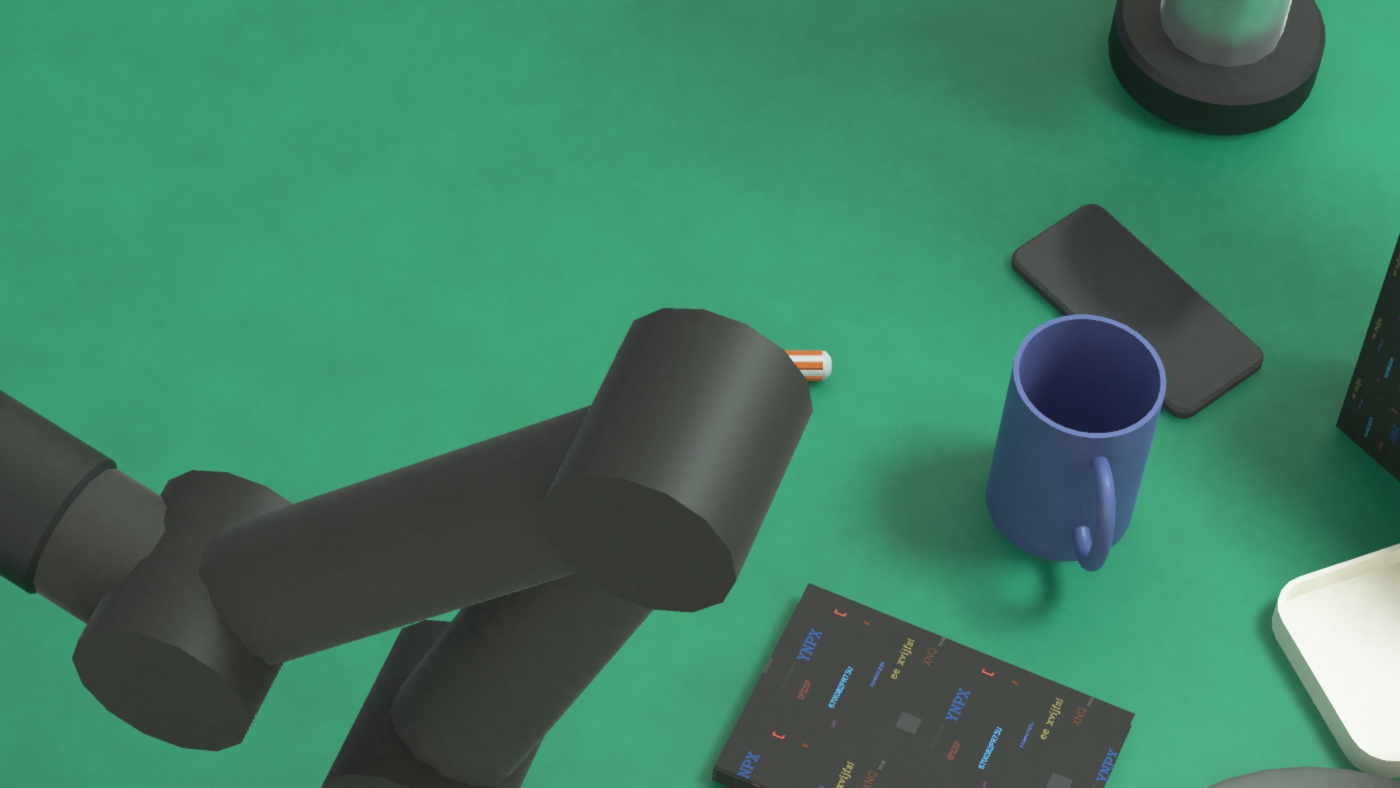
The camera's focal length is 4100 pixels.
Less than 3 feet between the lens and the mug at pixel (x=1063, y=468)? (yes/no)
No.
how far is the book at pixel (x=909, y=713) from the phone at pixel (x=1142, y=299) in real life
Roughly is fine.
1 foot.
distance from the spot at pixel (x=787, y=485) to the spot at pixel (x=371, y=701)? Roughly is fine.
1 foot.
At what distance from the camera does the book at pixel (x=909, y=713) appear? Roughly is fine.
7 feet.
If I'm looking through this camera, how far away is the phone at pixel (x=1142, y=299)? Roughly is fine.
8 feet.
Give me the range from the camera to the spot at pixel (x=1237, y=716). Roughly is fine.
7 feet.
